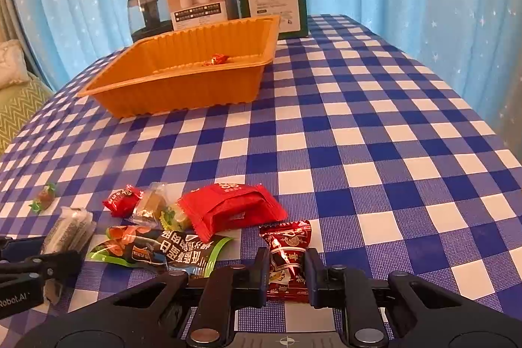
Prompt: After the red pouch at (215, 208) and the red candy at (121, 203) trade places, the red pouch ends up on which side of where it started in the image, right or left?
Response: left

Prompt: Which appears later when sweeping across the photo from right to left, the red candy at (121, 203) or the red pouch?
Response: the red candy

